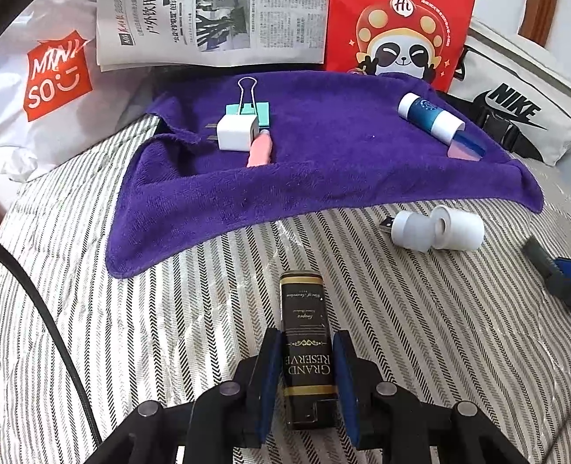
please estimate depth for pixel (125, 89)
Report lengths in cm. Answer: Roughly 24.3 cm.
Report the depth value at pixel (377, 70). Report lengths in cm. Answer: About 30.9 cm from the camera.
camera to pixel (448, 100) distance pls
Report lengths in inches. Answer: The camera is 13.3 in from pixel (448, 100).
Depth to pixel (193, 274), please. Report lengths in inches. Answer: Its depth is about 5.8 in.
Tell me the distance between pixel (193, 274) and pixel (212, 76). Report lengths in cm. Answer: It's about 24.2 cm.
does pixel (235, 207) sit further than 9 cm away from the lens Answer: Yes
